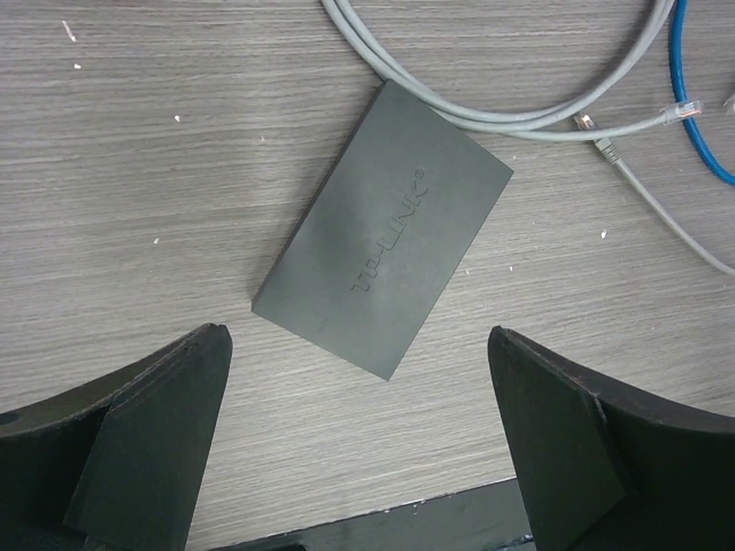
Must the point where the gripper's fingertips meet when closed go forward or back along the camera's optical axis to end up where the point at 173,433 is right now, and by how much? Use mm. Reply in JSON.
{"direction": "back", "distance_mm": 45}

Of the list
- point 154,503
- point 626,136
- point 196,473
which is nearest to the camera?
point 154,503

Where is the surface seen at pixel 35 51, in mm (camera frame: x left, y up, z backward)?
(177, 120, -237)

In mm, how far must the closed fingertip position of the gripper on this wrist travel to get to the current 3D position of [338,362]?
164

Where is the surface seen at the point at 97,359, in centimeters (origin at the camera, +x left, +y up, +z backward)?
(16.5, -5.0, -27.1)

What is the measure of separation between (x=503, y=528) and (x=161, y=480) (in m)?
0.350

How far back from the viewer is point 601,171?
0.330 m

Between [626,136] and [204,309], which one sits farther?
[626,136]

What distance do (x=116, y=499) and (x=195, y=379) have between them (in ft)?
0.130

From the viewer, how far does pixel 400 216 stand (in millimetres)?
274

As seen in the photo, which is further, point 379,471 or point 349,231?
point 379,471

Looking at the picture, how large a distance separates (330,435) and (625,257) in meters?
0.262

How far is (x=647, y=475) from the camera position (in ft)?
0.217

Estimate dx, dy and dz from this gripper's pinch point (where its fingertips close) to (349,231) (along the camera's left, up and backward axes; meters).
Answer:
(0.008, 0.046, -0.119)

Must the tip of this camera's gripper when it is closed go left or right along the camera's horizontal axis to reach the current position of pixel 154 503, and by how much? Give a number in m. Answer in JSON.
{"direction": "left", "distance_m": 0.043}

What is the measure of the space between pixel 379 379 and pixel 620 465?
0.250m

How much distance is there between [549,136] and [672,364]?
22.8 centimetres

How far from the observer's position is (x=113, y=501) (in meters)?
0.080

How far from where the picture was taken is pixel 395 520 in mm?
341

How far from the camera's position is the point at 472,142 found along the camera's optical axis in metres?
0.277

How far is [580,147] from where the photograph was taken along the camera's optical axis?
323mm

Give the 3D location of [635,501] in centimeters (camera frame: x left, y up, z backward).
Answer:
(-4.1, -3.5, -6.9)

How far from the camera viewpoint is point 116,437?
0.265ft

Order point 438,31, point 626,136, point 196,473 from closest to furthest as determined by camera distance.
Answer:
point 196,473 < point 438,31 < point 626,136

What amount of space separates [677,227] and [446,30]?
230 mm

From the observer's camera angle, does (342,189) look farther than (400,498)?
No

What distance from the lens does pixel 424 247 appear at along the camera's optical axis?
0.281 meters
